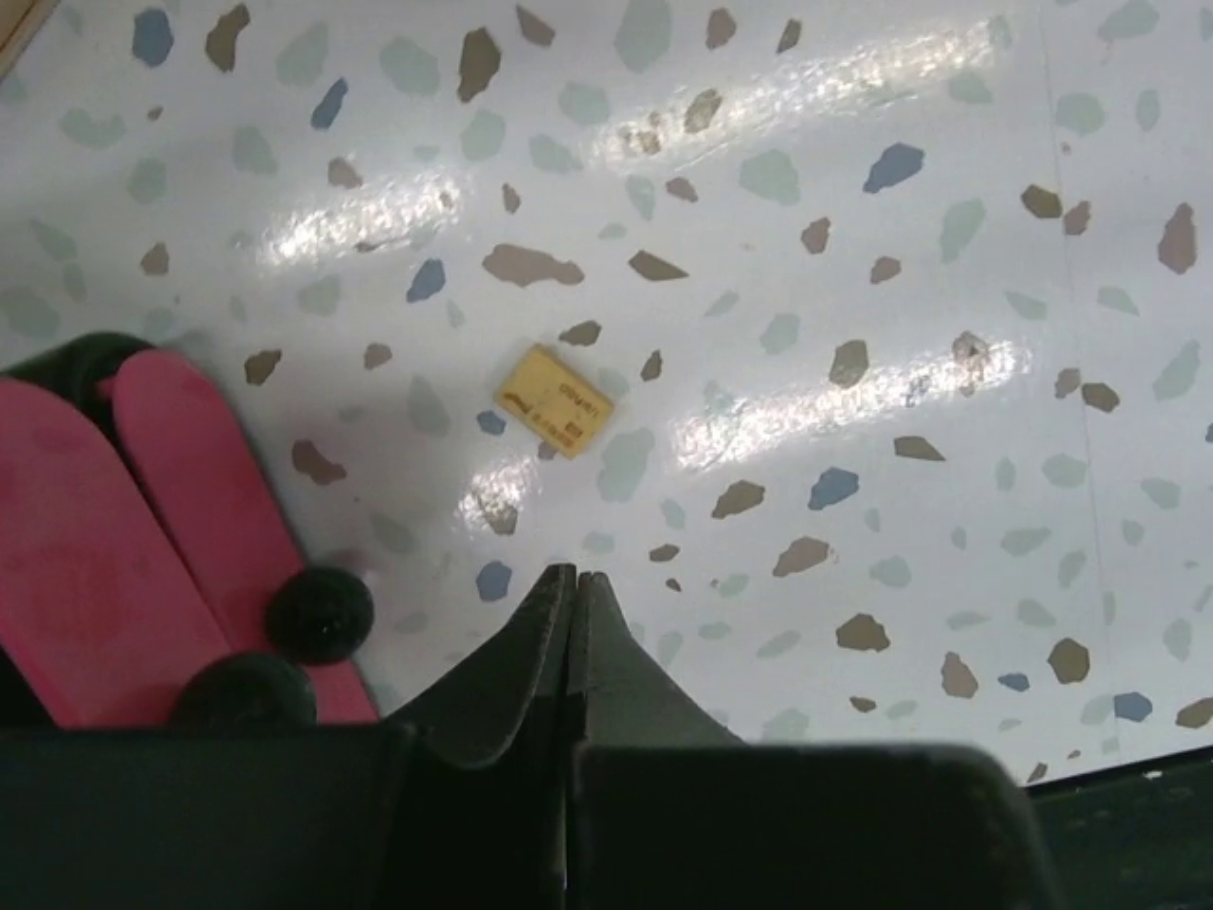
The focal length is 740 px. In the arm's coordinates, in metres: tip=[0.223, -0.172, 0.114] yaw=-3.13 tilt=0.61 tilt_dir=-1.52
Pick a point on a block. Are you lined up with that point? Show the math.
Block: pixel (554, 399)
Spot straight below the gripper: (599, 463)
Offset right in the image ~ -0.014 m
Offset up in the image ~ 0.023 m
Image right, in the arm's axes = (cos(yaw), sin(yaw)) = (cos(-3.13), sin(-3.13)) = (-1.000, -0.012)
Image up, in the arm's axes = (-sin(yaw), cos(yaw)) = (0.012, -1.000)
Move = offset right * image right + offset up * image up = -0.014 * (-1.000, -0.012) + 0.023 * (0.012, -1.000) = (0.014, -0.023) m
Target = tip + move = (0.223, -0.172) + (0.014, -0.023) = (0.237, -0.195) m
Distance to move = sqrt(0.014**2 + (-0.023)**2) = 0.027 m
Lined up (within 0.02 m)? 0.027 >= 0.02, so no
